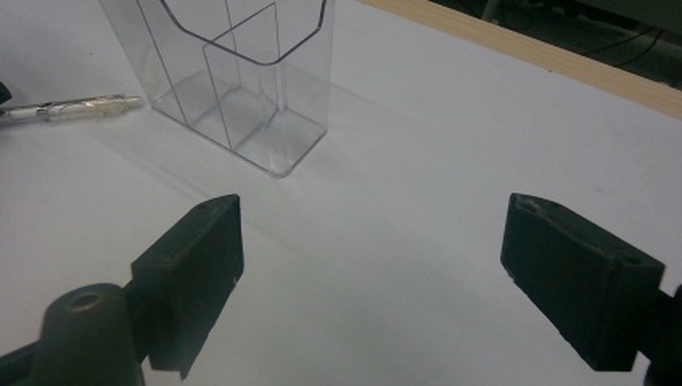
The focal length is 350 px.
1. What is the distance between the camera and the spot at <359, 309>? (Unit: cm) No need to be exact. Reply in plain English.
Seen from the camera, the spot at <359, 309> lies at a depth of 19 centimeters.
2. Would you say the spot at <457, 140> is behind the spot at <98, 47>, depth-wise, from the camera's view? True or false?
False
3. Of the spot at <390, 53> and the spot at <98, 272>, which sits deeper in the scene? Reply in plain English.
Out of the spot at <390, 53> and the spot at <98, 272>, the one further from the camera is the spot at <390, 53>.
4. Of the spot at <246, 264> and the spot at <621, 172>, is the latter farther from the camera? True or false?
True
